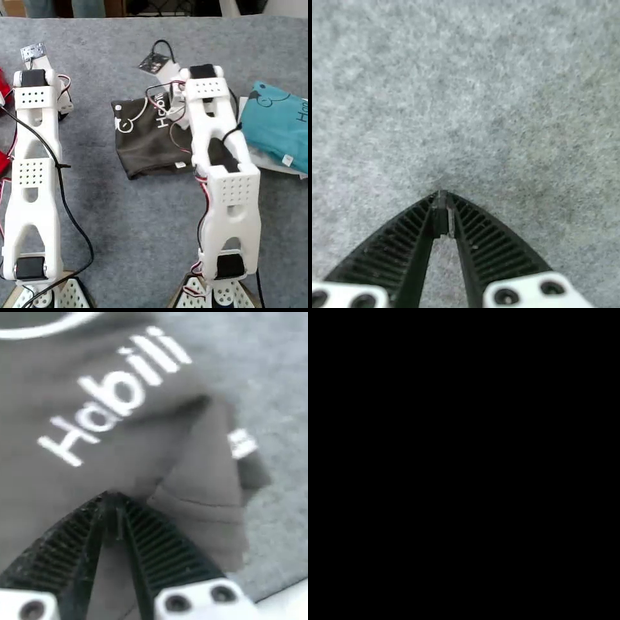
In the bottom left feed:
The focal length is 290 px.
* **depth to the spot at x=72, y=336 (mm):** 114
* **the small white tag at x=242, y=443 depth (from camera) (mm):** 137
* **the small white tag at x=242, y=443 distance from the spot at x=230, y=586 (mm):** 74
* **the spot at x=123, y=481 camera range (mm):** 138
* **lens-to-spot at x=247, y=550 distance (mm):** 161
* **the spot at x=230, y=586 vs the black shirt at x=58, y=395 farther:** black shirt at x=58, y=395
* **farther object (the spot at x=162, y=530 | the spot at x=109, y=500):** spot at x=109, y=500
